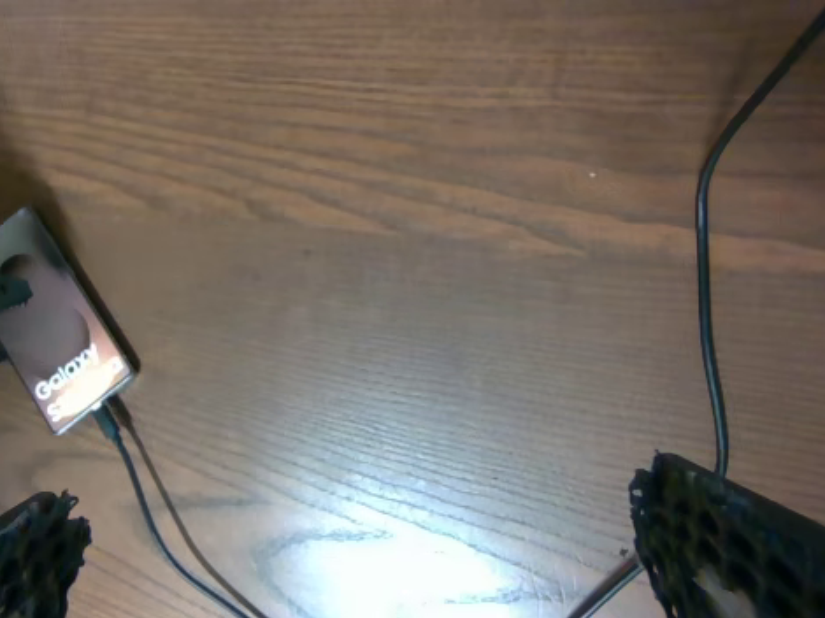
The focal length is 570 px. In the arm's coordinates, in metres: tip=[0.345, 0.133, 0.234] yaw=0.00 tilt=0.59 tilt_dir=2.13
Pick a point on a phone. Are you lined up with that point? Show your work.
Phone: pixel (72, 366)
Where the gripper would land: (480, 399)
Error right in the picture ≈ -0.285 m
Error up in the picture ≈ 0.015 m
Picture right, in the arm's axes = (cos(yaw), sin(yaw)) = (cos(0.00), sin(0.00)) = (1.000, 0.000)
Picture up, in the arm's axes = (-sin(yaw), cos(yaw)) = (0.000, 1.000)
Move = error right × picture right + error up × picture up = -0.285 × (1.000, 0.000) + 0.015 × (0.000, 1.000) = (-0.285, 0.015) m
Target = tip + move = (0.345, 0.133) + (-0.285, 0.015) = (0.060, 0.148) m
Distance to move = √((-0.285)² + 0.015²) = 0.285 m
Lined up (within 0.02 m)? 0.285 ≥ 0.02, so no
